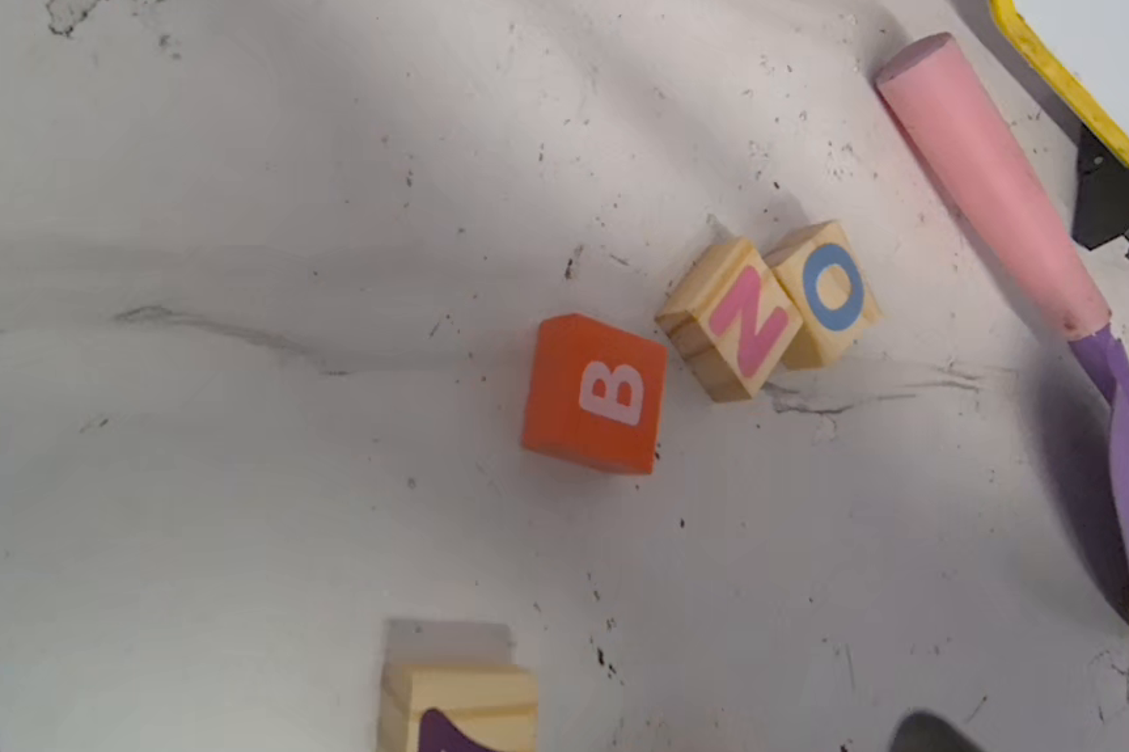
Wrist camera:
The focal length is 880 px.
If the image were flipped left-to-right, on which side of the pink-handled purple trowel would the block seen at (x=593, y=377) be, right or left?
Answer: right
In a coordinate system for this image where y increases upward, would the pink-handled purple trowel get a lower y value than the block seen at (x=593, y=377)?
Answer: no
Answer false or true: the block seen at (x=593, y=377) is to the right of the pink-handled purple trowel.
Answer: false
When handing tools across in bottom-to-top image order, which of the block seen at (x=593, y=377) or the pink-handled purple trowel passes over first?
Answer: the block
